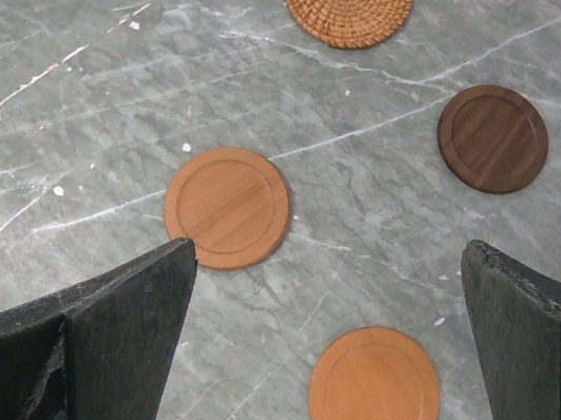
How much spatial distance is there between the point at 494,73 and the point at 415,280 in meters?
0.185

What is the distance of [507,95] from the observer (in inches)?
13.55

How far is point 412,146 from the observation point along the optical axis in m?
0.347

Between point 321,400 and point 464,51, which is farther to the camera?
point 464,51

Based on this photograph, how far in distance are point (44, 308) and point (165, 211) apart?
247mm

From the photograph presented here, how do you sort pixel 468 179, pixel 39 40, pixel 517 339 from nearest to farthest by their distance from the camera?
pixel 517 339
pixel 468 179
pixel 39 40

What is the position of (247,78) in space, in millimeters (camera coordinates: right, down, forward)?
(-25, -104, 364)

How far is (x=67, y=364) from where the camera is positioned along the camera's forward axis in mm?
89

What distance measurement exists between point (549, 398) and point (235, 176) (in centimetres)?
28.2

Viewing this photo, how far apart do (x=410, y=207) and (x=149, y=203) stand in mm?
192

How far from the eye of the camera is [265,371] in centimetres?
32.1

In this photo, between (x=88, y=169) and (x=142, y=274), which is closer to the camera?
(x=142, y=274)

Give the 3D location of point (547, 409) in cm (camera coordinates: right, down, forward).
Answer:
(5.0, 3.8, 8.1)

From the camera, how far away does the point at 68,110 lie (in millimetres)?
366

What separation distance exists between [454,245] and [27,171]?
31.7 cm

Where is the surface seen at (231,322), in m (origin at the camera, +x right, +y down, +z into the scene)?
(-0.032, 0.078, 0.329)

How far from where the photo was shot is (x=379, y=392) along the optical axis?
0.311 meters

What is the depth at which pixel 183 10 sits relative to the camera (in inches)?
14.91

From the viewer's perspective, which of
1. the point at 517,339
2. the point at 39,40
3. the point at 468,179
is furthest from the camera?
the point at 39,40

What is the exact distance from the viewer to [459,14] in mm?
367

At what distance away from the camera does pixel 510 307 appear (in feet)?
0.326

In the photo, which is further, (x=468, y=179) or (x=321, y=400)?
(x=468, y=179)

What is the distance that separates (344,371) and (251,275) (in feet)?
0.304
